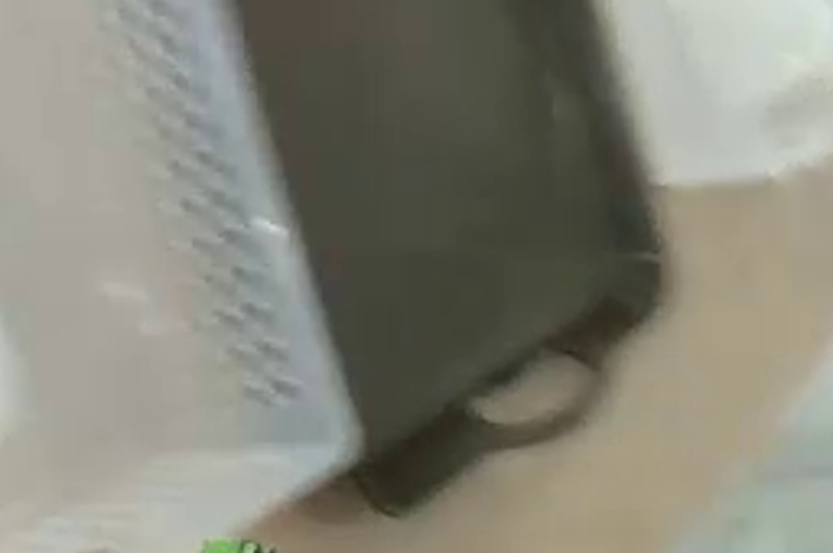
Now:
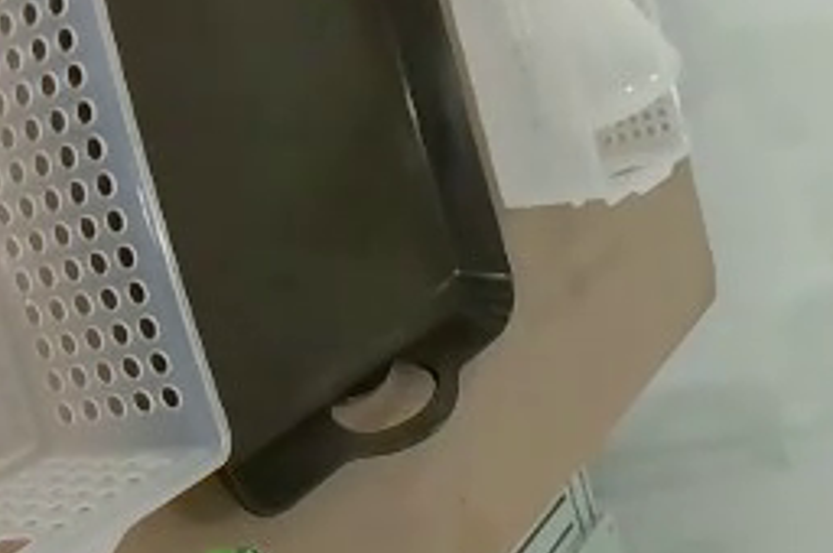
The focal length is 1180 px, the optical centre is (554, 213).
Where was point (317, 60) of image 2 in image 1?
[456, 35]
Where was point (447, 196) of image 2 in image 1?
[599, 177]
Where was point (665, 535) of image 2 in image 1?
out of view
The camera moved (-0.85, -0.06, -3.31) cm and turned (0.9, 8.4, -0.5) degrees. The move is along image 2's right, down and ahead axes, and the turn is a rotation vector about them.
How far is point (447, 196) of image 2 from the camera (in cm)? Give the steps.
In image 1: (599, 177)
Lens distortion: small
Without the rotation = (599, 177) rotated by (-0.9, -8.4, 0.5) degrees = (426, 195)
Shift in x = 426 - 447 = -21 px
Pixels from centre = 426 - 554 = -128 px
Depth = (focal length × move right - pixels from centre × move ahead) / shift = (1180 × (-0.85) - (-128) × (-3.31)) / (-21) = (-1003 - 423.68) / (-21) = -1426.68 / (-21) = 67.9 cm
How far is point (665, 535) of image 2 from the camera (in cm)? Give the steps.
In image 1: out of view, so can't triangulate
Depth by eye ≈ 221.6 cm
